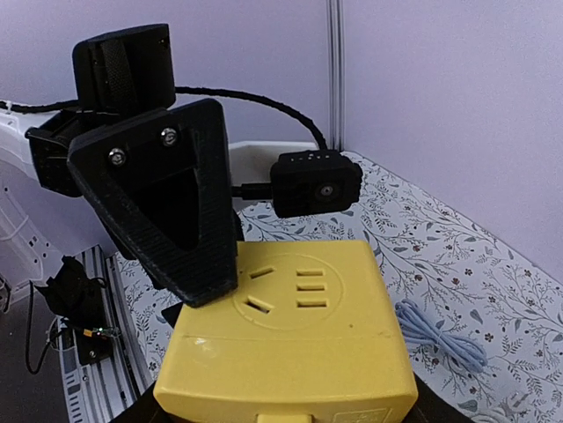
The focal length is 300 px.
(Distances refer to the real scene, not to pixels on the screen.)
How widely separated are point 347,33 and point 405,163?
37.3 centimetres

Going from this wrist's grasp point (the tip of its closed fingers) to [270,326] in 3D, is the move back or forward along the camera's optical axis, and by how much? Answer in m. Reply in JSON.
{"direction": "back", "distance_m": 0.023}

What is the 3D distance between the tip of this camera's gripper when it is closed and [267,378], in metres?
0.040

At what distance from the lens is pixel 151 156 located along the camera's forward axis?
0.350 feet

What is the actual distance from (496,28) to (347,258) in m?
0.564

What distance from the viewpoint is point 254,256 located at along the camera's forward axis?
0.311 ft

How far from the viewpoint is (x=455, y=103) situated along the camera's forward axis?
522 mm

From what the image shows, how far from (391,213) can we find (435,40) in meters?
0.388

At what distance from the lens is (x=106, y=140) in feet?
0.323

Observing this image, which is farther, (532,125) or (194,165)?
(532,125)

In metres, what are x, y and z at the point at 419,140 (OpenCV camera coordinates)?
(0.321, -0.163, 0.647)

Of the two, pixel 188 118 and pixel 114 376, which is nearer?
pixel 188 118

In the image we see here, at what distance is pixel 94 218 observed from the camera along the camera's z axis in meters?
0.616

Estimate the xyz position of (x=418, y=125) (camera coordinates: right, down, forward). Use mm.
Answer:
(315, -195, 632)

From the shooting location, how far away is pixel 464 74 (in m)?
0.473

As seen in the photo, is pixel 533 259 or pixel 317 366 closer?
pixel 317 366

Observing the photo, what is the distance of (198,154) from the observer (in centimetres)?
10.1

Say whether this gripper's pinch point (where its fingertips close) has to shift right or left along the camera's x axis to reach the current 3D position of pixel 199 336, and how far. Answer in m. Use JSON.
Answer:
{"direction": "left", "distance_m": 0.021}

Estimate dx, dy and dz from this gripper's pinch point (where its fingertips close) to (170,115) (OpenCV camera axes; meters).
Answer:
(-0.045, -0.089, 0.015)

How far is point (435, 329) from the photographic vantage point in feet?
1.351

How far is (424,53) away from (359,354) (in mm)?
656

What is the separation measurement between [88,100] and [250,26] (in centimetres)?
53.9

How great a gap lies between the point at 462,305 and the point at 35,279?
699 mm

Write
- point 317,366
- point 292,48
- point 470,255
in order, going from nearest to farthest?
1. point 317,366
2. point 470,255
3. point 292,48

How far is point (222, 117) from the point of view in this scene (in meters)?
0.112

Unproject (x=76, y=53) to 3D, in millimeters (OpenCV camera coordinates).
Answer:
(-140, -106, 152)

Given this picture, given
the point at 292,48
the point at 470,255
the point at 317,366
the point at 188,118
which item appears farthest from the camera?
the point at 292,48
